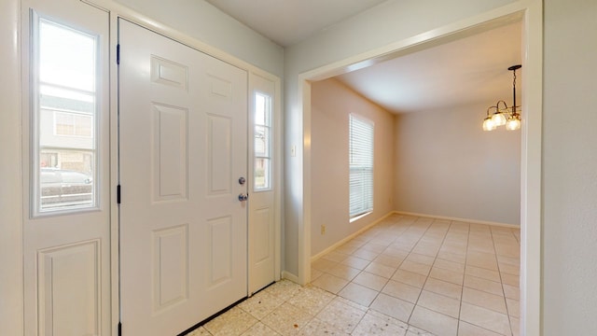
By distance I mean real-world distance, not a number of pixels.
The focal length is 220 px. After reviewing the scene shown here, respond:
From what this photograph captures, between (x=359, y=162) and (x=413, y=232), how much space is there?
1624mm

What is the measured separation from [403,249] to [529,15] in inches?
114

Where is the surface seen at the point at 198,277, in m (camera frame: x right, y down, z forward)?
(-0.76, 0.84, 1.69)

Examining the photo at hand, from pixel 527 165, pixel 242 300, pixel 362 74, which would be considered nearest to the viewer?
pixel 527 165

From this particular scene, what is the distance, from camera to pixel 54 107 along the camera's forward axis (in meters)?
1.13

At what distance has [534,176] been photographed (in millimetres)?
1246

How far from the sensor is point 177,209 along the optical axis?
157 cm

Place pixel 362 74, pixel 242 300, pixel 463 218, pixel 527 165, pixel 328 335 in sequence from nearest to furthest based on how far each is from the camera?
pixel 527 165 < pixel 328 335 < pixel 242 300 < pixel 362 74 < pixel 463 218

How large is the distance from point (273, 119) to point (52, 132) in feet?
5.14

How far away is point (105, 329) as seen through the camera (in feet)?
4.18

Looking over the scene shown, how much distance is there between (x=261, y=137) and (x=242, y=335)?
5.34 ft

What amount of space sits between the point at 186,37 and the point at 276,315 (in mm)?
2250

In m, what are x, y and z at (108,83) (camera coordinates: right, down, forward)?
(-1.08, -0.48, 1.27)

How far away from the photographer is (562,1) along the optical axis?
3.89 feet

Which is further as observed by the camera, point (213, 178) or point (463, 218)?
point (463, 218)

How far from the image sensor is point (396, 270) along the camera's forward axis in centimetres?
264

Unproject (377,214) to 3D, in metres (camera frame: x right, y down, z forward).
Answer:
(1.71, 1.00, 4.83)

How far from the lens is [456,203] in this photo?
4.96m

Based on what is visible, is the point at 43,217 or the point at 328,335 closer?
the point at 43,217

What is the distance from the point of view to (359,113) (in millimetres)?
4086

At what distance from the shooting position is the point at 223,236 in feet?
6.11

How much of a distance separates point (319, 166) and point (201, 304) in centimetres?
202

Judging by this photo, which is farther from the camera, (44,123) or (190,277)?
(190,277)
